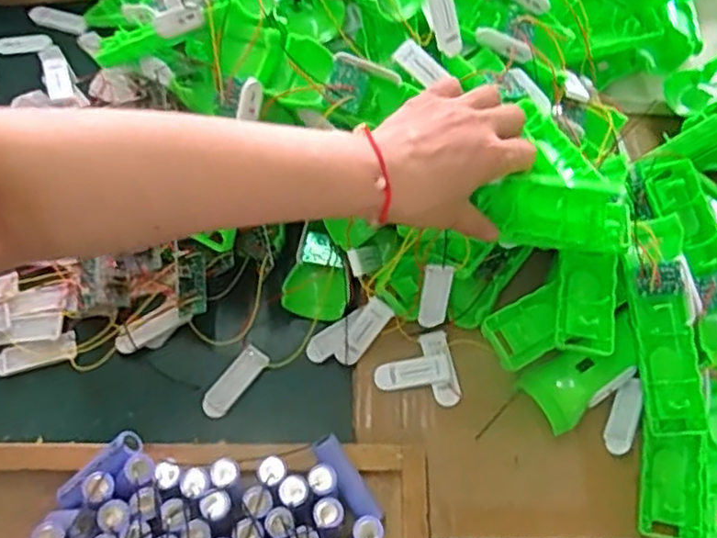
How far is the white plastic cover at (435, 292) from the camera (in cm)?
50.1
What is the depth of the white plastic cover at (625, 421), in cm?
50.4
